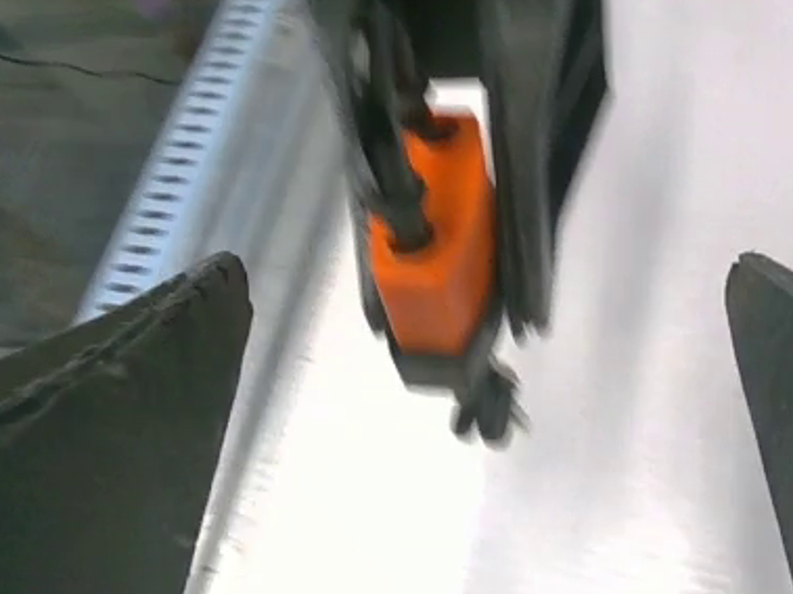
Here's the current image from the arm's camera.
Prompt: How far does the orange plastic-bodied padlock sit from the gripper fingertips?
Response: About 1.3 cm.

